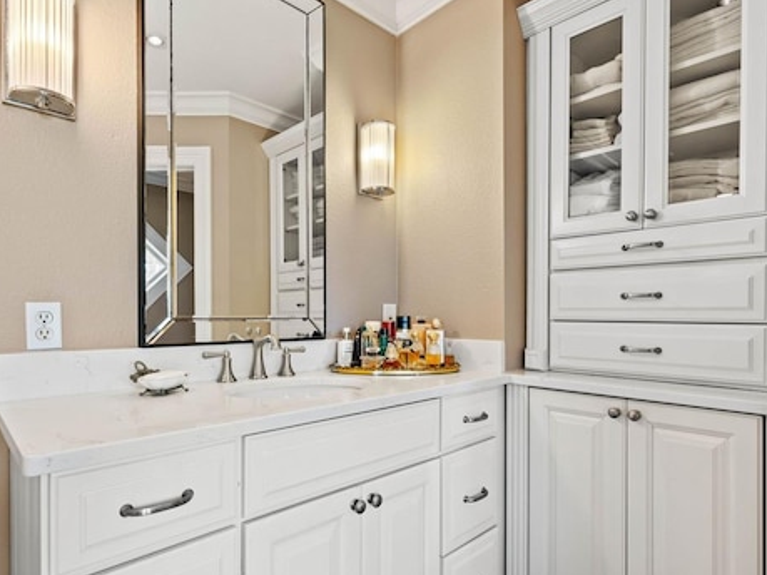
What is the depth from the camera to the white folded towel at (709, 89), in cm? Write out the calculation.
Edge pixels: (670, 98), (740, 78)
True size across the view: about 21.8 cm
Apparent size = sqrt((740 - 670)^2 + (98 - 78)^2) = 73 px
Focal length: about 500 px
Depth = focal length * true size / apparent size = 500 * 21.8 / 73 = 149.3 cm
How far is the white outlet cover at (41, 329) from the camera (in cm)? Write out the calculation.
Edge pixels: (43, 302), (43, 350)
True size across the view: about 12.2 cm
Apparent size = 350 - 302 = 48 px
Depth = focal length * true size / apparent size = 500 * 12.2 / 48 = 127.1 cm
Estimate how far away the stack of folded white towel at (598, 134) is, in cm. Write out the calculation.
Edge pixels: (569, 137), (621, 130)
True size across the view: about 18.0 cm
Apparent size = sqrt((621 - 569)^2 + (137 - 130)^2) = 52 px
Depth = focal length * true size / apparent size = 500 * 18.0 / 52 = 173.1 cm
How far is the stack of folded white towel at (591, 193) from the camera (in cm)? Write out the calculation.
Edge pixels: (568, 193), (620, 193)
True size across the view: about 17.6 cm
Apparent size = 620 - 568 = 52 px
Depth = focal length * true size / apparent size = 500 * 17.6 / 52 = 169.2 cm
